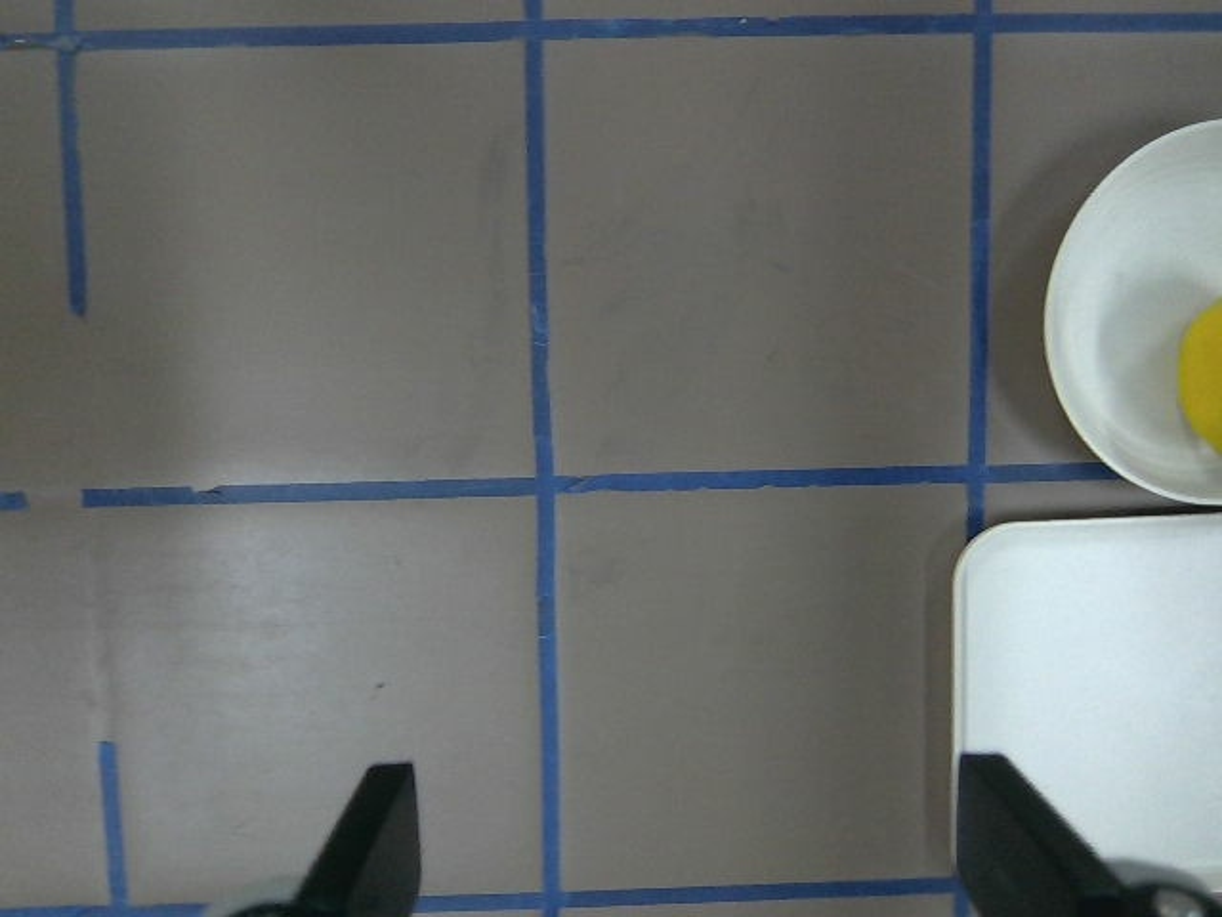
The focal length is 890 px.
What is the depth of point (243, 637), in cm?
49.1
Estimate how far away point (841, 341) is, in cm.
48.1
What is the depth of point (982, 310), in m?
0.482
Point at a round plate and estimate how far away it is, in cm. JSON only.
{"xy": [1138, 258], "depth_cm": 47.7}
